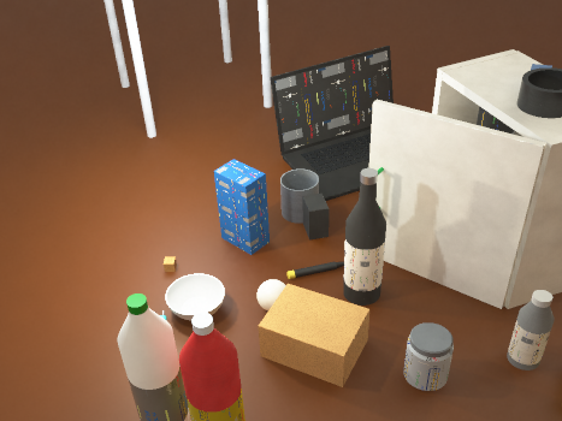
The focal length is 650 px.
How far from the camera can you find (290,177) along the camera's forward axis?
62.82 inches

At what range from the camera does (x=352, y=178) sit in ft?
5.57

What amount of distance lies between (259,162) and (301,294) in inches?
24.54

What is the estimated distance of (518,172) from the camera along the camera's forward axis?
115.5cm

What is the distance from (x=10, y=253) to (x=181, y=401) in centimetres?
71.7

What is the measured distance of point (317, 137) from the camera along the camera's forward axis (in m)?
1.83

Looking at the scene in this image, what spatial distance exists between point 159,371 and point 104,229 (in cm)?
69.1

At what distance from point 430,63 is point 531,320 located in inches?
50.41

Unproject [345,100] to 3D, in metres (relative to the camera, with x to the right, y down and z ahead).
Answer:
(0.174, -0.300, 1.827)

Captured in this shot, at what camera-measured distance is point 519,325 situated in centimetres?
116.9

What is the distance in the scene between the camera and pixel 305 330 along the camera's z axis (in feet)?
3.88

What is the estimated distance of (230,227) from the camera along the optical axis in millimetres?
1492

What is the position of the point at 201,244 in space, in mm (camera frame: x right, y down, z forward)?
(-189, 81, 1524)

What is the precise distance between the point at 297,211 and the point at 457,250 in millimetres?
394

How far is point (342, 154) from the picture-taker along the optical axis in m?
1.79

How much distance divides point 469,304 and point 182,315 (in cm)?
57.8

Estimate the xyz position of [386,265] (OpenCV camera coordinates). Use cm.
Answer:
(22.9, 12.1, 144.6)

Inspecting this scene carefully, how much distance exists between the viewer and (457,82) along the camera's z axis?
4.270ft
